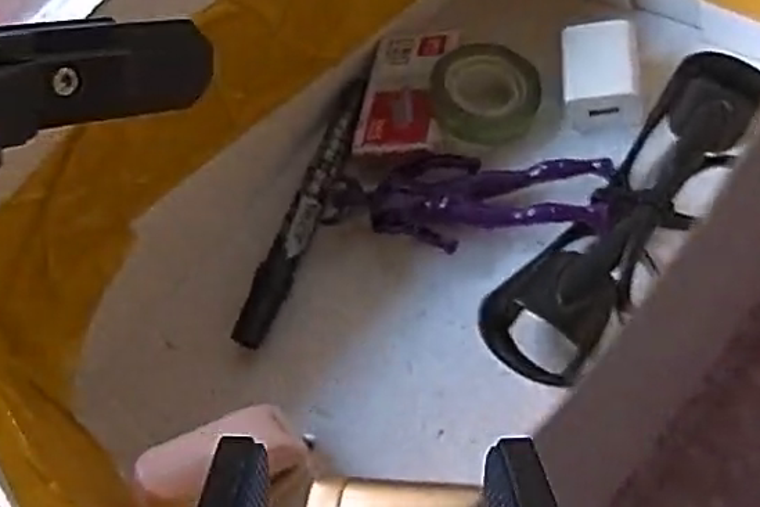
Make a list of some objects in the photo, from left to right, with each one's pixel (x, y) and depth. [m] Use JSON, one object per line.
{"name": "black marker pen", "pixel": [273, 280], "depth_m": 0.342}
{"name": "red white small box", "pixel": [396, 118], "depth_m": 0.363}
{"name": "purple plastic figure", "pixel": [424, 193], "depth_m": 0.337}
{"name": "green tape roll", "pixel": [482, 93], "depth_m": 0.356}
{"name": "white power adapter", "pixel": [600, 60], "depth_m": 0.334}

